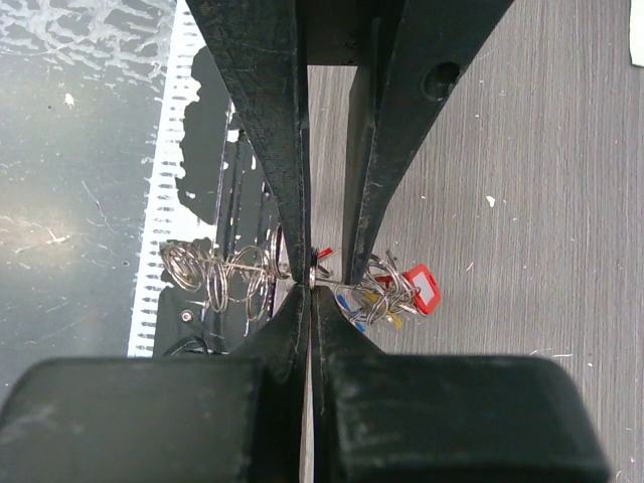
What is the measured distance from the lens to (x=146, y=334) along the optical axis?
36.6cm

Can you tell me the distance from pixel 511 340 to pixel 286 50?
0.35 meters

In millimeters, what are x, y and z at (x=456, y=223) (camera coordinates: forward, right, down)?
(367, 130, -21)

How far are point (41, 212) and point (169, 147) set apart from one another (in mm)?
138

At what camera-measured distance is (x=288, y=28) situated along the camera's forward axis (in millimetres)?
75

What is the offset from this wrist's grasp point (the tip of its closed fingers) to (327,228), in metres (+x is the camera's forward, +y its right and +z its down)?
(0.221, 0.012, -0.034)

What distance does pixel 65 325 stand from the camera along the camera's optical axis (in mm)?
368

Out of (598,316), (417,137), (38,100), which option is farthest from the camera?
(38,100)

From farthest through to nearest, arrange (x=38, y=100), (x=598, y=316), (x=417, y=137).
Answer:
(x=38, y=100) → (x=598, y=316) → (x=417, y=137)

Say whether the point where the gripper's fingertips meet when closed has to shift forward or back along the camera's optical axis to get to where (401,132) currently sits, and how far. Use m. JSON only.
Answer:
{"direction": "back", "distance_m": 0.052}

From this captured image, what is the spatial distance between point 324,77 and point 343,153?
3.06 inches

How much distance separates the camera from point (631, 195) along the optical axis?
364 millimetres

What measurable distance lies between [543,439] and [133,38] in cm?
46.7

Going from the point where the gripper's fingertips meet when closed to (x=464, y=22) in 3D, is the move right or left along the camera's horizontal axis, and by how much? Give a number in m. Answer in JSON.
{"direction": "right", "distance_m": 0.030}

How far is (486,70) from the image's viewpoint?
1.240 feet

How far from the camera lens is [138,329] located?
36.6cm

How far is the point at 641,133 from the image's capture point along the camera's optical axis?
1.208ft

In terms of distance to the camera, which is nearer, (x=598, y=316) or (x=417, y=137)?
(x=417, y=137)

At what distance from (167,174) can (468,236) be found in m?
0.29

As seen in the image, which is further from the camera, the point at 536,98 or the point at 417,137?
the point at 536,98

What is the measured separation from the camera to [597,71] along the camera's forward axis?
37.4 cm

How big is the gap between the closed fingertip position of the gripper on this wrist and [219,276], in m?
0.23

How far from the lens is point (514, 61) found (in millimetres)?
378

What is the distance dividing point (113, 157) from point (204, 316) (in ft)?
0.58

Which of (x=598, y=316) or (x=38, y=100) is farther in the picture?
(x=38, y=100)

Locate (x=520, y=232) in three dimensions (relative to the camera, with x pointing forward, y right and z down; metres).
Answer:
(0.364, 0.189, -0.012)

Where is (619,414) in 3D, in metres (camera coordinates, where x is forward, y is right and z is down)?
(0.348, 0.269, 0.149)
